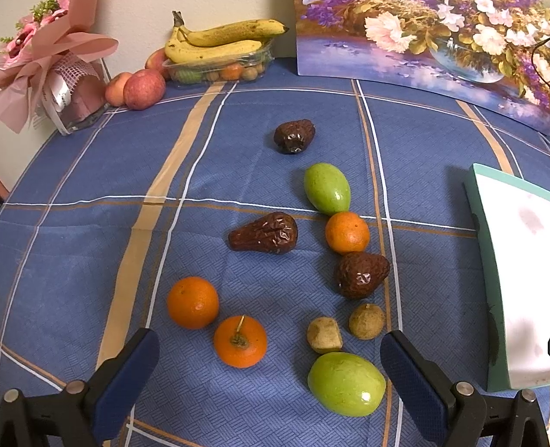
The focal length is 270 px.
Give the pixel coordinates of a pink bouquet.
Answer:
(46, 54)

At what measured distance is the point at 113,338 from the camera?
176 millimetres

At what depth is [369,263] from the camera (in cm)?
17.7

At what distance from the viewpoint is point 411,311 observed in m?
0.18

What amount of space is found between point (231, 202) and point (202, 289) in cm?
9.8

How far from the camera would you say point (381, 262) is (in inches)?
7.11

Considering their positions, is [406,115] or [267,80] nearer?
[406,115]

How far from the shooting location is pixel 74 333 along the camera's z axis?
0.18 m

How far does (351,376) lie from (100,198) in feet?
1.02

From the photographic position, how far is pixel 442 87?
353 mm

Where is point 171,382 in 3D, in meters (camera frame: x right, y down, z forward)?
(-0.075, 0.113, 0.157)

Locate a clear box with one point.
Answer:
(210, 73)

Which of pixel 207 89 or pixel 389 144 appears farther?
pixel 207 89

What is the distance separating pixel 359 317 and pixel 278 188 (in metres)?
0.14

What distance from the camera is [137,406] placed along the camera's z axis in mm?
144

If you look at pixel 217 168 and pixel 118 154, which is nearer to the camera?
pixel 217 168

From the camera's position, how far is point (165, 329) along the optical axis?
18.1 cm

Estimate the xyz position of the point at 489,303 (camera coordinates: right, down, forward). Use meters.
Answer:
(0.183, 0.061, 0.164)

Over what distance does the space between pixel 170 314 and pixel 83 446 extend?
0.452 feet
